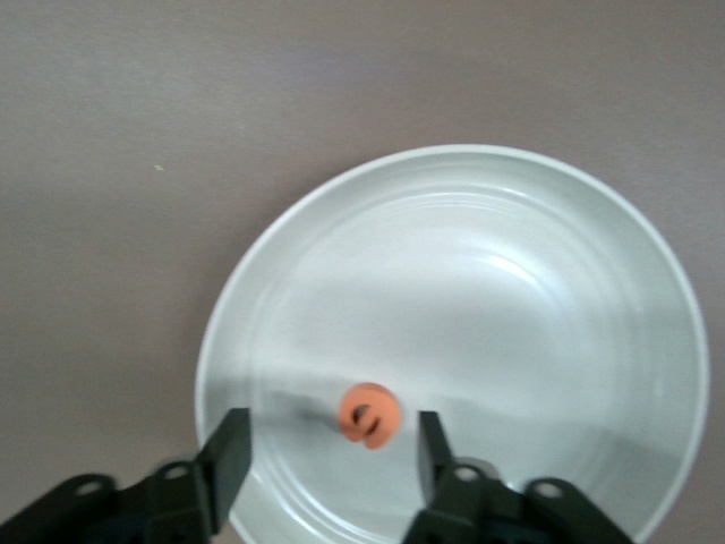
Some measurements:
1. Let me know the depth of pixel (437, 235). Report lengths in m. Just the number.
0.174
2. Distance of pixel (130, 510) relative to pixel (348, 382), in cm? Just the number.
9.2
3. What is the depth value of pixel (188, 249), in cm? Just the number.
18.0
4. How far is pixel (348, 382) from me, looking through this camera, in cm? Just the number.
18.2
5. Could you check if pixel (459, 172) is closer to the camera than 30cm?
yep
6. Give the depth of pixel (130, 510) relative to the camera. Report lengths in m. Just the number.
0.107
